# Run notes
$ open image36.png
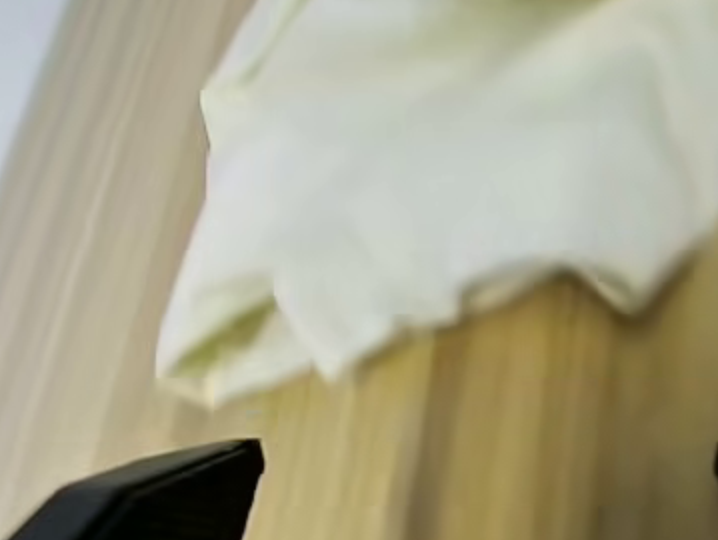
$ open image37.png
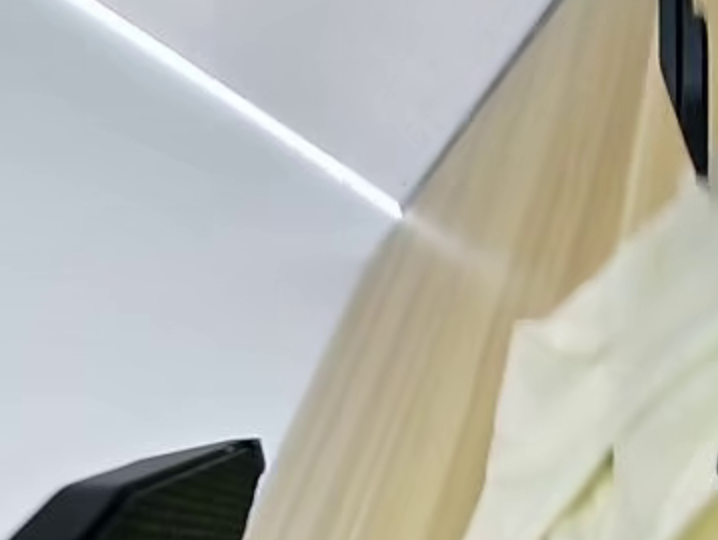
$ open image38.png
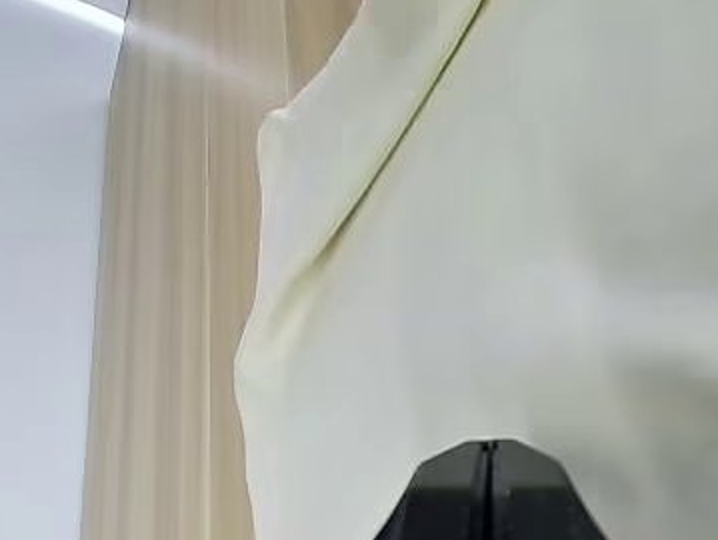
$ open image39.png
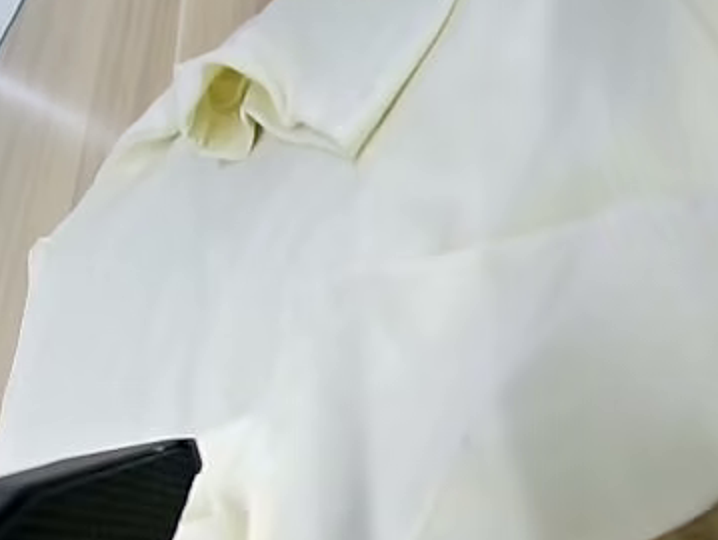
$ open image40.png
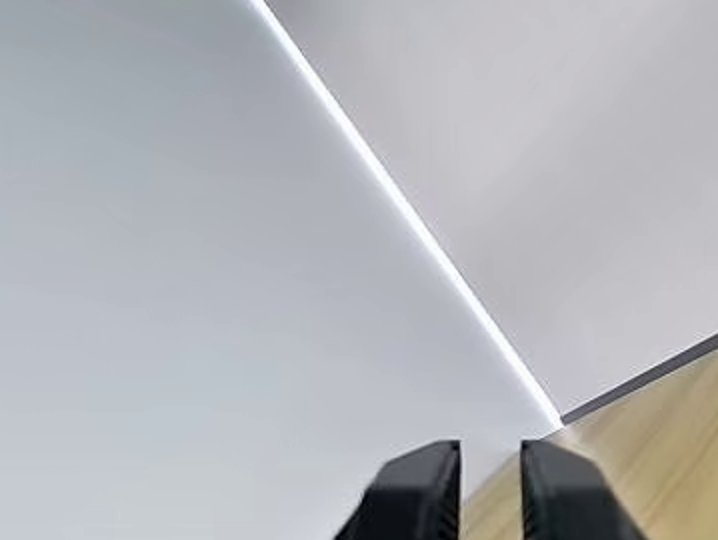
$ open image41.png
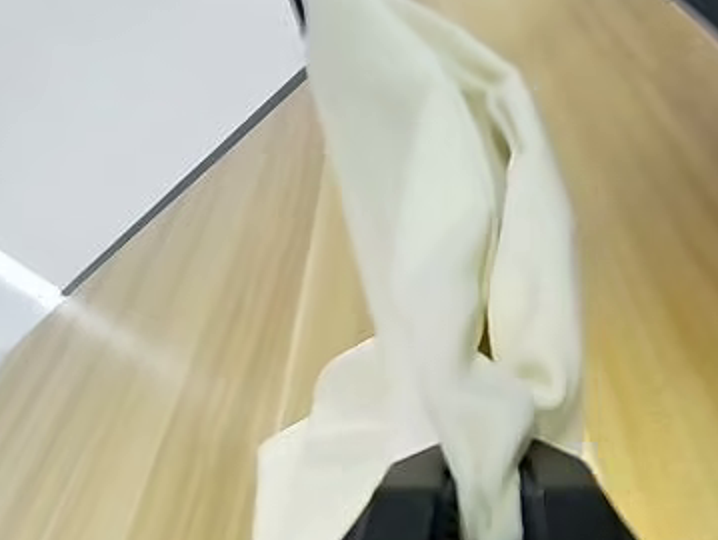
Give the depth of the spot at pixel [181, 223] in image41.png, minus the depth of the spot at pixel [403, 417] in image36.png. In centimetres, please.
59.8 centimetres

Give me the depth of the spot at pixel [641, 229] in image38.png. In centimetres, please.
~10.4 centimetres

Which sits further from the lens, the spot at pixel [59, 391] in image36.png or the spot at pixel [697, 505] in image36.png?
the spot at pixel [59, 391] in image36.png

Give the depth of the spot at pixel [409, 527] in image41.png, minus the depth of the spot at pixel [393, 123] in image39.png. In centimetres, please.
-13.0 centimetres

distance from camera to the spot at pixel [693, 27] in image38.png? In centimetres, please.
~10.7 centimetres

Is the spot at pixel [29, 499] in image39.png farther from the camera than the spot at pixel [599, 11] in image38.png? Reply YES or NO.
NO

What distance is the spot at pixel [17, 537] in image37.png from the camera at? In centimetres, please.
~6.7 centimetres

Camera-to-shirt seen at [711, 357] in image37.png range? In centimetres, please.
~18.3 centimetres

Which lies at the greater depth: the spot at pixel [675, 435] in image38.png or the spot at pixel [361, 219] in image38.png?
the spot at pixel [361, 219] in image38.png

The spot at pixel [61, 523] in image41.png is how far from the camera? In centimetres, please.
~44.2 centimetres

